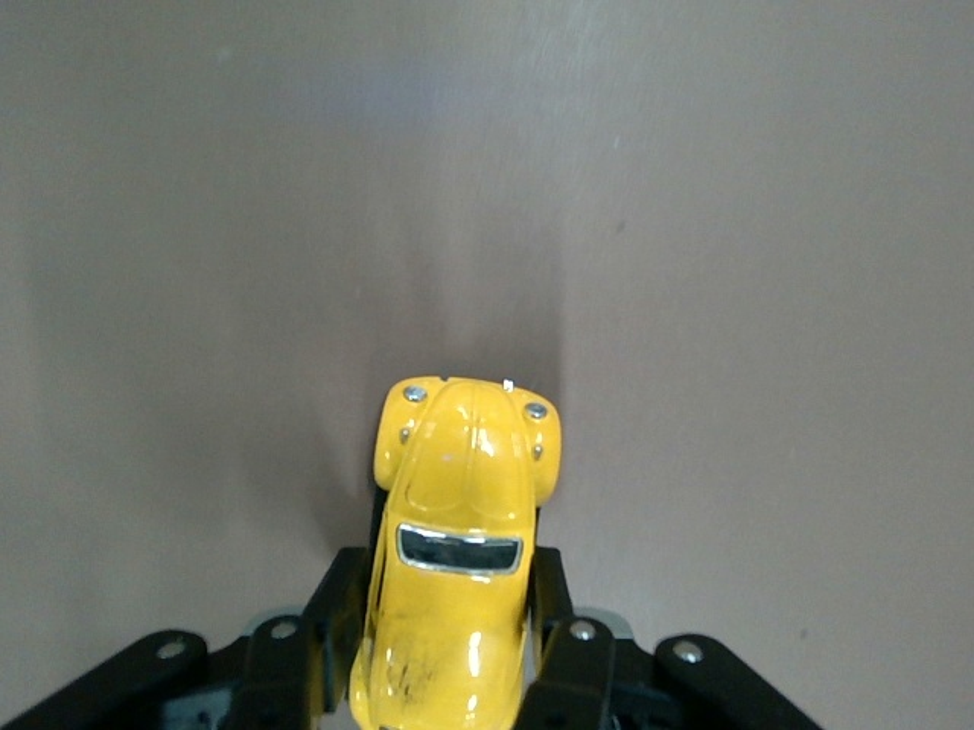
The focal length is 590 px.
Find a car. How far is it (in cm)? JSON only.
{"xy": [457, 564], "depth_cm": 13.2}
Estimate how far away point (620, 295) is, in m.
0.166
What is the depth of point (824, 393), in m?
0.174
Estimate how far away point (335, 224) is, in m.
0.156
